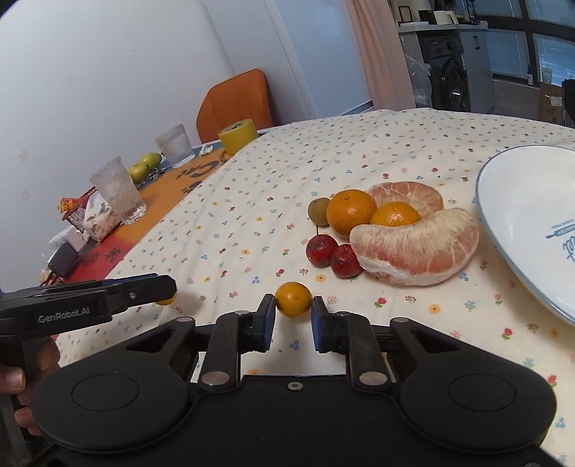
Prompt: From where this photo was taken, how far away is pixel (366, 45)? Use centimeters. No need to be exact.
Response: 90 cm

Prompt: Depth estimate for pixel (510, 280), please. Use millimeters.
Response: 136 mm

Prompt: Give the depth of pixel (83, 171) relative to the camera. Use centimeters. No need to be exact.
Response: 93 cm

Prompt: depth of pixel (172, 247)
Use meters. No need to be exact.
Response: 0.31 m

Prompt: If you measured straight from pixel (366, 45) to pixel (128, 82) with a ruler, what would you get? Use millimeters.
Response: 1084 mm

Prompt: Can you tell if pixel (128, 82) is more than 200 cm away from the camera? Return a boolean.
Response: false

